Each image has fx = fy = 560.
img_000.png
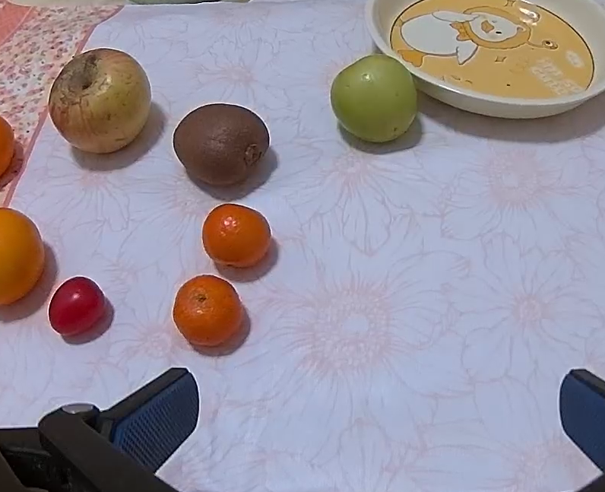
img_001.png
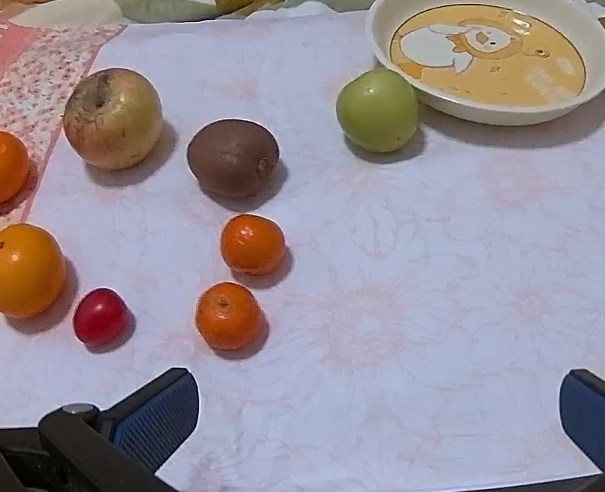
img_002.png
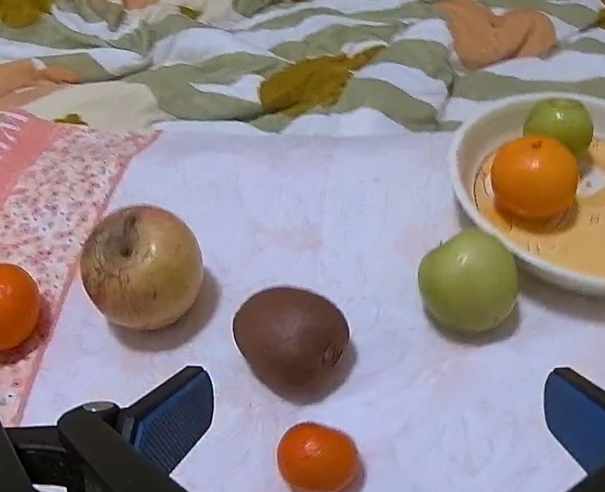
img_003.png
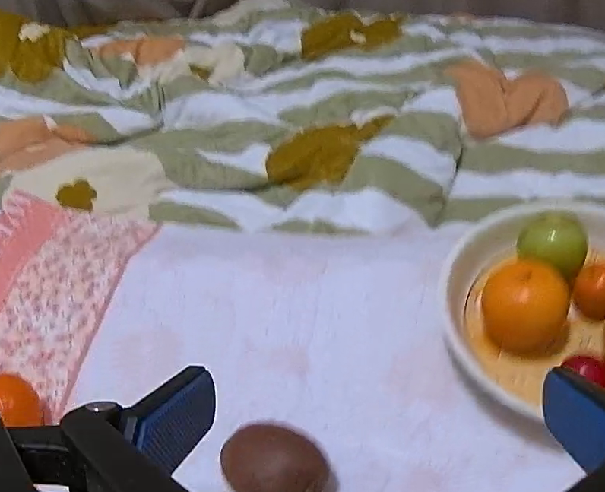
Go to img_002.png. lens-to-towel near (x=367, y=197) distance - 396 mm
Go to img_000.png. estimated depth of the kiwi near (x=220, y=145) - 330 mm
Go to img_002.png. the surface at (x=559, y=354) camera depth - 290 mm
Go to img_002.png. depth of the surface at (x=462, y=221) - 370 mm
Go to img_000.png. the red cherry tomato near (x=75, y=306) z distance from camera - 294 mm
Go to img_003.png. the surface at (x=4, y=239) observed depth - 512 mm
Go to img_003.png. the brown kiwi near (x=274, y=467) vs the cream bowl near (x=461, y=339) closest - The brown kiwi
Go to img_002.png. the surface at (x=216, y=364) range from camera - 314 mm
